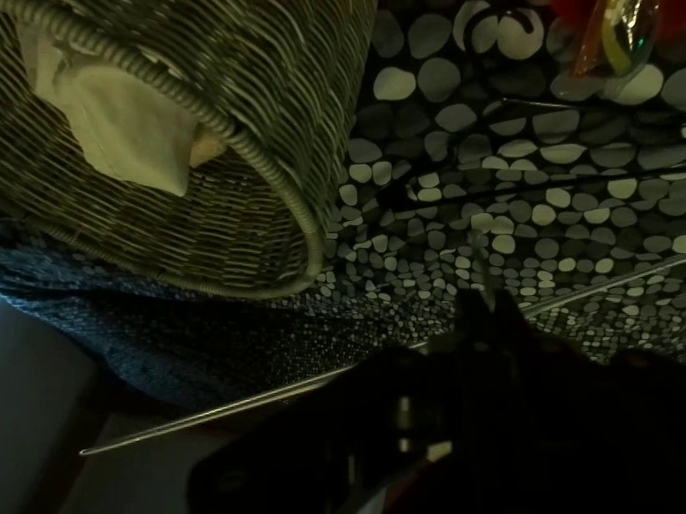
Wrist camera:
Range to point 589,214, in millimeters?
568 mm
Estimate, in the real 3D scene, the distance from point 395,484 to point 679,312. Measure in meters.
0.728 m
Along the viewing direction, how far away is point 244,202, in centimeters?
44.5 cm
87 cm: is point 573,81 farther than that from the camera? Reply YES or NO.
NO
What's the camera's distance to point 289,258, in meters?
0.383 m
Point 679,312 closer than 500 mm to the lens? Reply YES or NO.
NO
